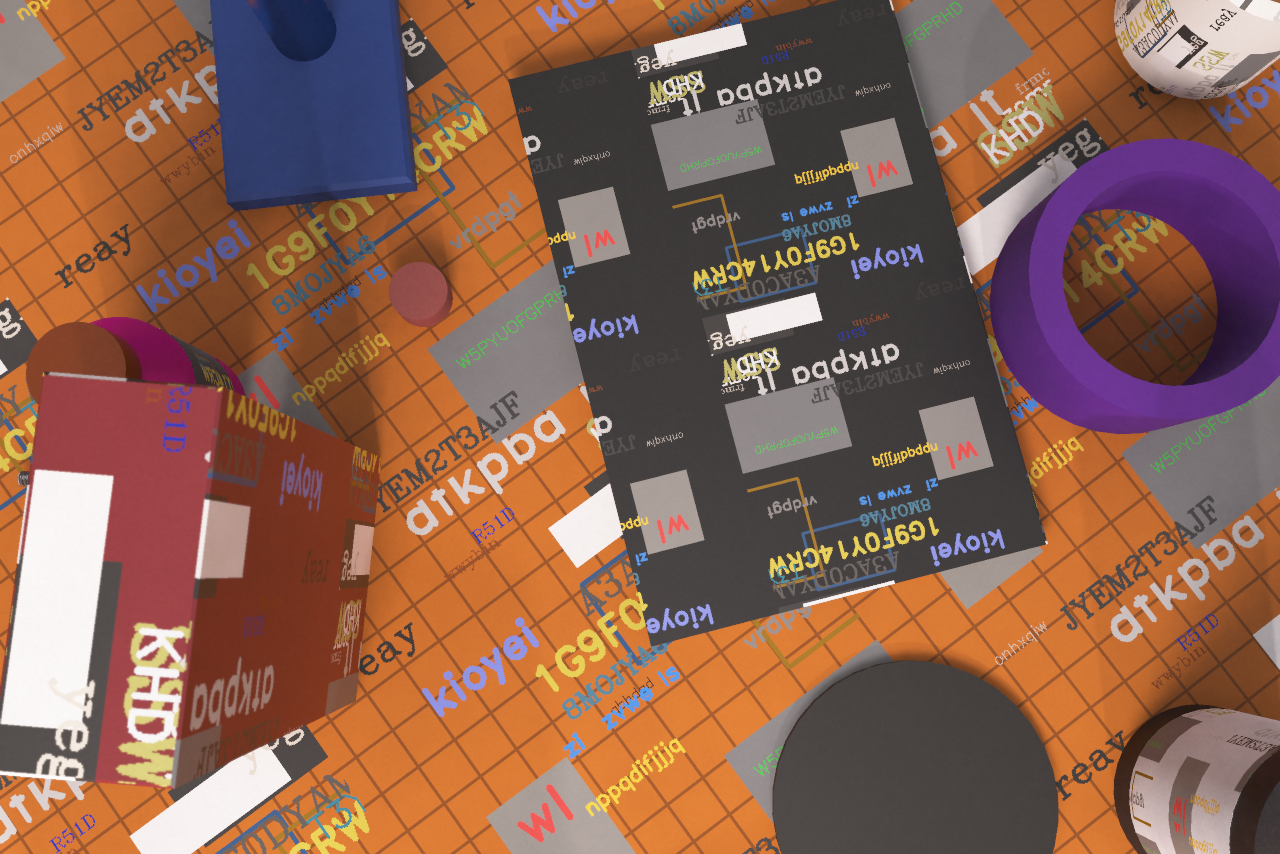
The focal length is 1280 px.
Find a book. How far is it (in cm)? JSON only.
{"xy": [773, 317], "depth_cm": 47.6}
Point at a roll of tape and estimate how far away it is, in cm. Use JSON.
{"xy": [1218, 231], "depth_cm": 47.2}
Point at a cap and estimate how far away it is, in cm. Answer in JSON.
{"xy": [420, 294], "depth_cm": 47.3}
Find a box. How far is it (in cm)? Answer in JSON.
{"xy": [179, 582], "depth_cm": 28.6}
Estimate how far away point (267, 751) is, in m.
0.47
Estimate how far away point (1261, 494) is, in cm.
48.2
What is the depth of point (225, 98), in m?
0.48
